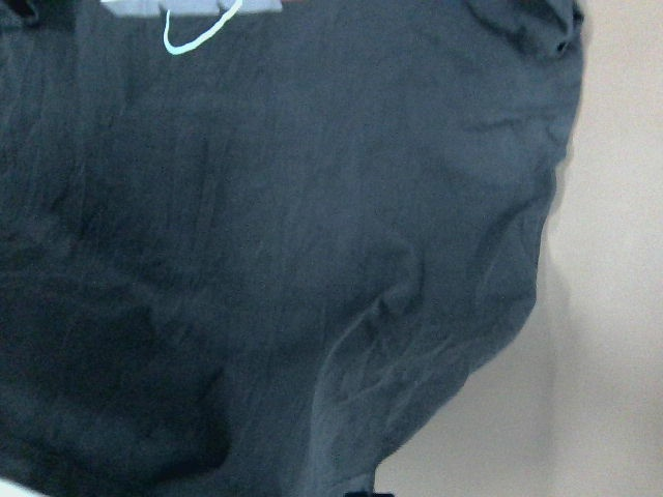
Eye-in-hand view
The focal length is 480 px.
Of point <117, 123> and point <615, 169>, which sits deeper in the scene?
1) point <615, 169> 2) point <117, 123>
Answer: 2) point <117, 123>
Find the real distance, not the image one, between point <117, 123> and point <473, 301>.
1) 30 cm 2) 14 cm 3) 62 cm
Answer: 1) 30 cm
What depth would a depth sensor at the camera report for point <149, 286>?
1) 68 cm 2) 34 cm 3) 18 cm 4) 134 cm
Answer: 2) 34 cm
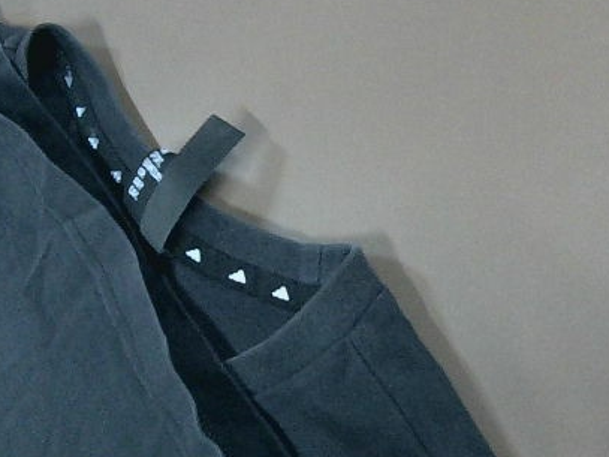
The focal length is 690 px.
Find the real distance, not the image one, between point <337, 438> and point <199, 201>.
1) 10 cm 2) 7 cm
Answer: 1) 10 cm
What depth would a depth sensor at the camera report for point <337, 438>?
1) 5 cm 2) 21 cm 3) 10 cm
Answer: 2) 21 cm
